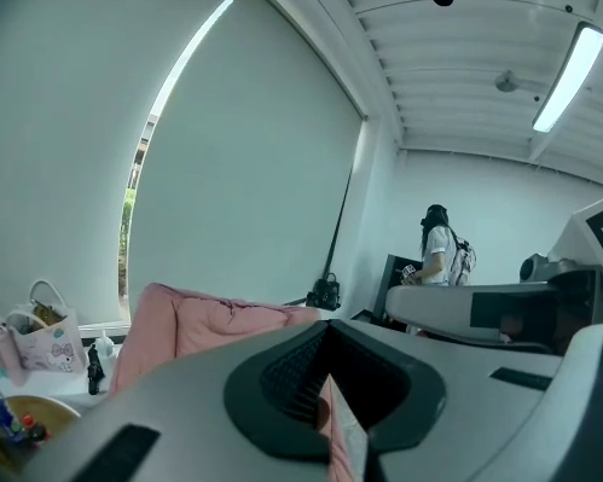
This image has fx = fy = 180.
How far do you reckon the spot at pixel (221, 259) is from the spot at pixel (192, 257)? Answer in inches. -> roughly 6 inches
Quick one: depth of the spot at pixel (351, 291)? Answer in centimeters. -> Maybe 196 centimeters.
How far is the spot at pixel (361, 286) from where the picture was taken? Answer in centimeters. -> Depth: 221 centimeters.
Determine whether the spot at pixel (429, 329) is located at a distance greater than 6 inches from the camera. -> No
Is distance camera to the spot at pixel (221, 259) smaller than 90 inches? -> Yes
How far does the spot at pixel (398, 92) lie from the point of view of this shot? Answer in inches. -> Somewhere near 60 inches.
